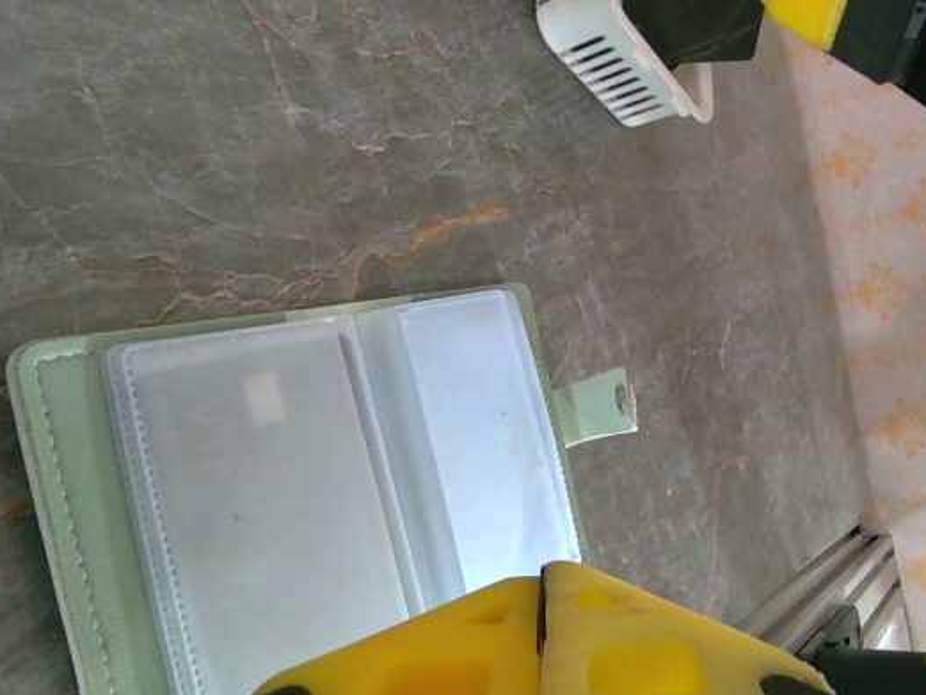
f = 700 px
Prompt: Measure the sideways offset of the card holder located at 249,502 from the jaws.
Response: Left by 6.2 centimeters.

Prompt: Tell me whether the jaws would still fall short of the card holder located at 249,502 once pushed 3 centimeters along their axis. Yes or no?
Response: Yes.

